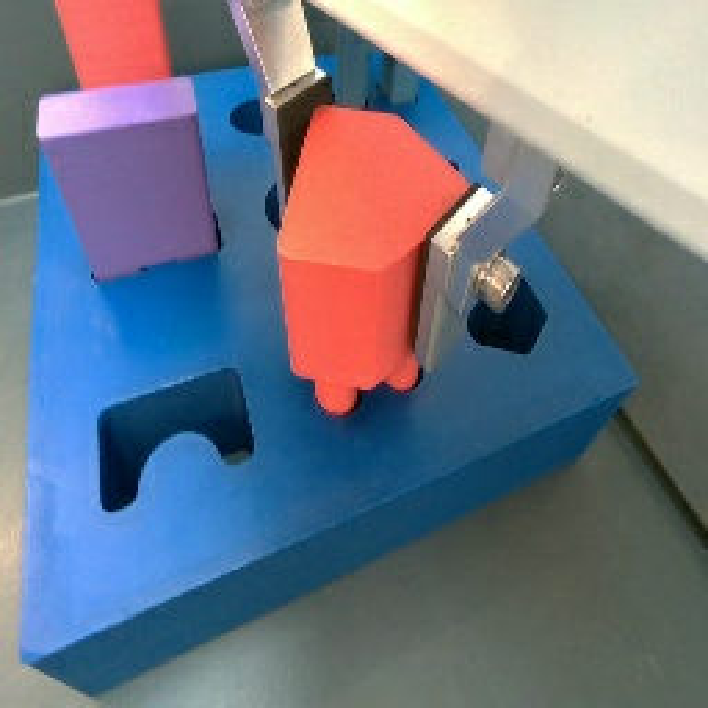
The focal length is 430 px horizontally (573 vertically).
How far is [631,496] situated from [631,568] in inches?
1.12

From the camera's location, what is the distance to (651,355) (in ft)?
0.710

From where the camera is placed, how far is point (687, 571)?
7.62 inches

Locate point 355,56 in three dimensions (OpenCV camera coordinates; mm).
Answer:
(5, -126, 243)

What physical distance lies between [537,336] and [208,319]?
0.147 metres

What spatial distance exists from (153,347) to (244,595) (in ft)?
0.256

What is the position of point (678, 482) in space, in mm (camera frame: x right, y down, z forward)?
(158, 46, 202)

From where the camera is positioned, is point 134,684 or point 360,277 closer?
point 360,277

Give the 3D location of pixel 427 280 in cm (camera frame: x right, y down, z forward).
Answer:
(2.1, -1.4, 11.3)

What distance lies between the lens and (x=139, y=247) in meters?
0.177

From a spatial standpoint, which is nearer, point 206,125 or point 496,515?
point 496,515

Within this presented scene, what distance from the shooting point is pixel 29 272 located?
24.5 centimetres

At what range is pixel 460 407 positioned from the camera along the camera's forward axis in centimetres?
16.5

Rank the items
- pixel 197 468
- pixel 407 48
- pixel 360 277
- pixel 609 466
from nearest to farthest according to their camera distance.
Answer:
pixel 407 48 → pixel 360 277 → pixel 197 468 → pixel 609 466

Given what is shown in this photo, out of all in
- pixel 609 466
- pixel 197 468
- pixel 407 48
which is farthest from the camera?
pixel 609 466

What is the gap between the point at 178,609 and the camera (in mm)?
132

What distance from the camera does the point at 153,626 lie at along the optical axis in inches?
5.21

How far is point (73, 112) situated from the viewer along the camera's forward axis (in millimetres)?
148

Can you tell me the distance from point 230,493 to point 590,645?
15.3 centimetres

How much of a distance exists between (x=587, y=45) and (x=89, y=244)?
0.172m

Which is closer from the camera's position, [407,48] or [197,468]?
[407,48]

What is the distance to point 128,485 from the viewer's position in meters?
0.170

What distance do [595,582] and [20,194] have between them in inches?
14.28
